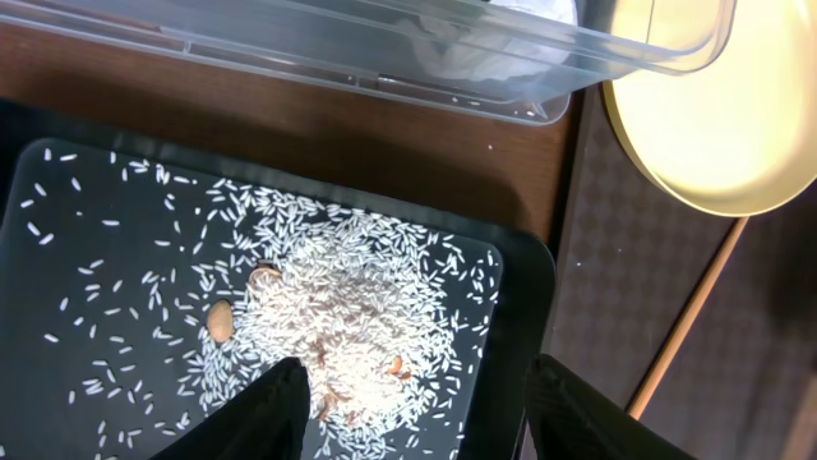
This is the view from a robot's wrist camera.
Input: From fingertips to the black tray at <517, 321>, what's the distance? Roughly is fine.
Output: 0.15 metres.
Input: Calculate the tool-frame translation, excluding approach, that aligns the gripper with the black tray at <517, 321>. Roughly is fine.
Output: 0.06 metres to the right, 0.08 metres down.
